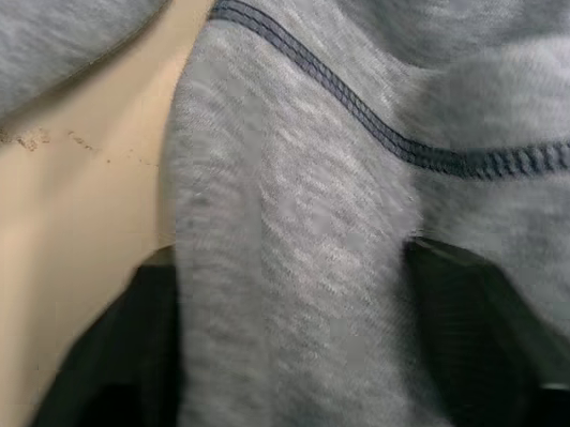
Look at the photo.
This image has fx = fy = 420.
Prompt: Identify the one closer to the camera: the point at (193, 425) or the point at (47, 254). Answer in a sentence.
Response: The point at (193, 425) is closer.

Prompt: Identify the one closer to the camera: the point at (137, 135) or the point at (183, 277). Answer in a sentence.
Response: The point at (183, 277) is closer.

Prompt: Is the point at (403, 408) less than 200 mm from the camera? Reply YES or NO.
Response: YES

